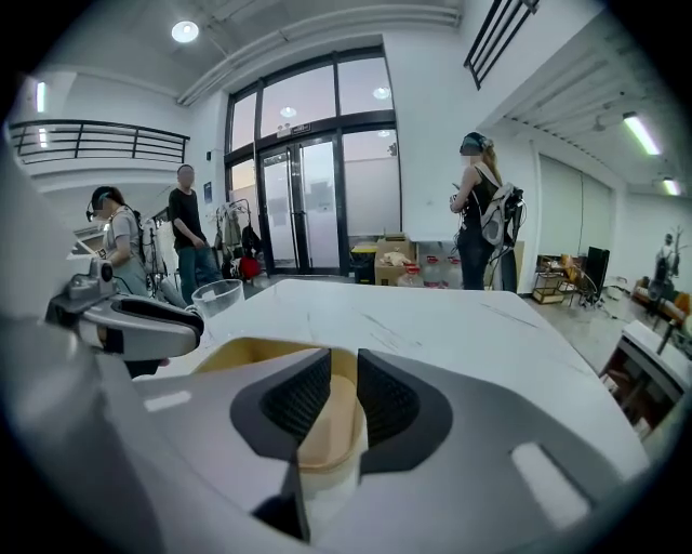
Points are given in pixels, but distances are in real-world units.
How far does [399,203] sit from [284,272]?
8.097 feet

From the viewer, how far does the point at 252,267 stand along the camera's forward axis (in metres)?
2.782

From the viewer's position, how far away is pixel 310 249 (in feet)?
9.843

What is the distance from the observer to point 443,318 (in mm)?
265

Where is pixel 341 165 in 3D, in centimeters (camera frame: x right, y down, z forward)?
(-7.8, -175.9, 243.0)

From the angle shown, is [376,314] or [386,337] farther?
[376,314]

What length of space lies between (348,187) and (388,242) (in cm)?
123.7

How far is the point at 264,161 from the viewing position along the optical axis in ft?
8.626

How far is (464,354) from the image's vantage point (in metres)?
0.179

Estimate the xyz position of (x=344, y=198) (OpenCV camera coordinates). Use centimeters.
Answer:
(-2.5, -120.9, 258.1)

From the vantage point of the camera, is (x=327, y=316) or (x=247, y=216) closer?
(x=327, y=316)

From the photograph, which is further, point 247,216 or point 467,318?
point 247,216

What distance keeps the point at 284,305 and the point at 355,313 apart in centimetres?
16.6

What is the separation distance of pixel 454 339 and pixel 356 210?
2648 millimetres

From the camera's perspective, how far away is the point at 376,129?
2.131 meters

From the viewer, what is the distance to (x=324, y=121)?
2194 millimetres

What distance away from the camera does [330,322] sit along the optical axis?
0.288m

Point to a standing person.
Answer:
(481, 222)
